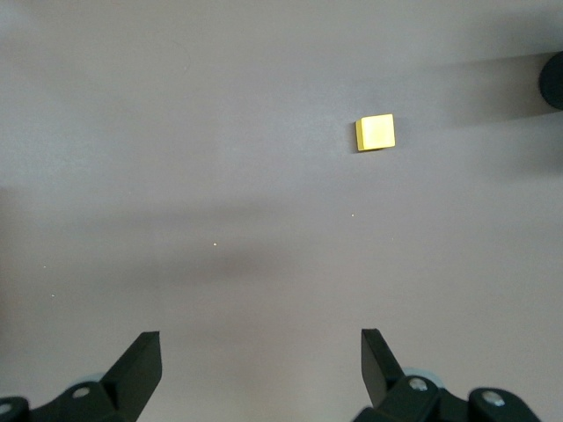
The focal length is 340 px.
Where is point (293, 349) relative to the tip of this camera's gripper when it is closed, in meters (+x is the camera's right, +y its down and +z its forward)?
(0.029, 0.195, 0.467)

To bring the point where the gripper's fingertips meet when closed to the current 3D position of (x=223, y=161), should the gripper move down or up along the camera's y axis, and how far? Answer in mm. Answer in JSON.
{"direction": "up", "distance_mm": 147}

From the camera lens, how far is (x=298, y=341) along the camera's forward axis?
629mm

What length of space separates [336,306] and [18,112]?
2.104ft

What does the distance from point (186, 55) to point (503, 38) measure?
1.697ft

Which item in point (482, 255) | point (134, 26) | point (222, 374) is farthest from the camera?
point (222, 374)

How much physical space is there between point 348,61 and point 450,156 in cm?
23.6

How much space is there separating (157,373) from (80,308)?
585 millimetres

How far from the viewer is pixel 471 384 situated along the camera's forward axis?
639mm

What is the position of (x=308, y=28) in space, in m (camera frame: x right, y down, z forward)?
(0.040, -0.298, 0.547)

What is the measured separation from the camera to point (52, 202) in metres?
0.592

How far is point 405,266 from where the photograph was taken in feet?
1.987

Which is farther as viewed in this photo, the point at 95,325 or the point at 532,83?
the point at 95,325

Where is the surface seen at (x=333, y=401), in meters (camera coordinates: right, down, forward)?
(0.096, 0.362, 0.647)

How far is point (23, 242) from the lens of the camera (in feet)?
1.978

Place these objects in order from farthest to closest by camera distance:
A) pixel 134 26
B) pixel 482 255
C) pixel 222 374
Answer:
pixel 222 374
pixel 482 255
pixel 134 26

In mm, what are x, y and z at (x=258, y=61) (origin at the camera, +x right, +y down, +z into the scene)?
(-42, -248, 555)

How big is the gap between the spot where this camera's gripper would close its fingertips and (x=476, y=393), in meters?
0.094

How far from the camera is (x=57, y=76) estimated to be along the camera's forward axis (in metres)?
0.559

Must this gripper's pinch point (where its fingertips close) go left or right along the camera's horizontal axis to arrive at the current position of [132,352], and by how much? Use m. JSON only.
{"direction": "left", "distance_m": 0.047}

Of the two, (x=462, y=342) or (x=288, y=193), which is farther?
(x=462, y=342)

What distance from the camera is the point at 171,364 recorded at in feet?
2.091

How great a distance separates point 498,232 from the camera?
1.952 ft

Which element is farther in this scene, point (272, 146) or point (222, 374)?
point (222, 374)

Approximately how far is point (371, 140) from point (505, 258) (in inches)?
13.04

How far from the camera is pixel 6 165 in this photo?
0.582 metres

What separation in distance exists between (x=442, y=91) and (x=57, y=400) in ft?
2.040
